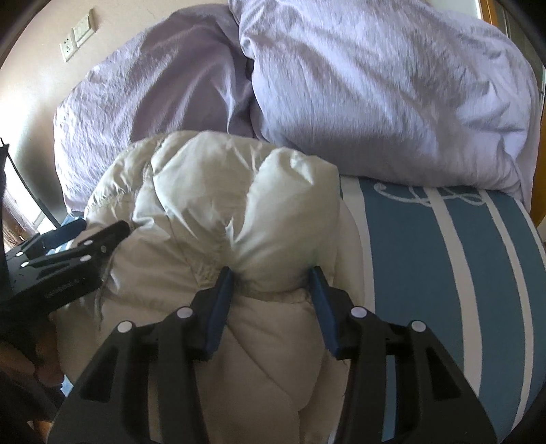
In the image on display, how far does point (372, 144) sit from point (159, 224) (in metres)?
0.249

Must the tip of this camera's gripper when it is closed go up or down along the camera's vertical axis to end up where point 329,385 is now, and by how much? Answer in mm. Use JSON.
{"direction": "down", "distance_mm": 48}

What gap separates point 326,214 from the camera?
0.107 m

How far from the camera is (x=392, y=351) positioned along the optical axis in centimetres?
6.1

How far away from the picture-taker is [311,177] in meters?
0.107

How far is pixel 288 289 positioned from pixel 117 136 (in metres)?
0.360

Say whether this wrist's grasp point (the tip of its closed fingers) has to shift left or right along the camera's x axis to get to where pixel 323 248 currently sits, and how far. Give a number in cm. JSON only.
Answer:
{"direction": "right", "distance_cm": 2.7}

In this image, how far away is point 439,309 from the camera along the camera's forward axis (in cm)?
15.0

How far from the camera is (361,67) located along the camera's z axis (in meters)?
0.172

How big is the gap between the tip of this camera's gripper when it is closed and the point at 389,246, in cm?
15.7

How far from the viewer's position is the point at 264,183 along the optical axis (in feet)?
0.363

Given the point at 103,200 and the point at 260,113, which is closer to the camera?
the point at 103,200

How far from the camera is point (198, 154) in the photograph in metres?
0.139

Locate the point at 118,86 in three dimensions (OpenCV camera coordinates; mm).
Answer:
(-250, -225, 220)

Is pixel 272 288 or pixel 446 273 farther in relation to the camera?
pixel 446 273

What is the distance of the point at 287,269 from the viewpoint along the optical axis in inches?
3.98

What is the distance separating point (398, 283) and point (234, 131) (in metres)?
0.282

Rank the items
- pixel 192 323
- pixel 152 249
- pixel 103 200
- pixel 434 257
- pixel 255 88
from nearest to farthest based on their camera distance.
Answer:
pixel 192 323 < pixel 152 249 < pixel 103 200 < pixel 434 257 < pixel 255 88

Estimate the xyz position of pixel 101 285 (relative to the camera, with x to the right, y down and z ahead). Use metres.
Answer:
(-0.095, 0.035, 0.085)

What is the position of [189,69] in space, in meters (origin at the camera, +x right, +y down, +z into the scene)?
(-0.119, -0.225, 0.230)

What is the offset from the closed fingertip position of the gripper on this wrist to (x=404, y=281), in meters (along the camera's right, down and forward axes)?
(0.138, 0.024, 0.052)

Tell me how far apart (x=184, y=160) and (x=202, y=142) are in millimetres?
21

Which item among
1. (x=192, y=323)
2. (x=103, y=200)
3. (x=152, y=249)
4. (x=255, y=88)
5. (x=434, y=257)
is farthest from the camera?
(x=255, y=88)

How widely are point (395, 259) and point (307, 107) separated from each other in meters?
0.203

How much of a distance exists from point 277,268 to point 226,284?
0.026 meters

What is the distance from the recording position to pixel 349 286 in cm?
12.0

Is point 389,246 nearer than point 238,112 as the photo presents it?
Yes
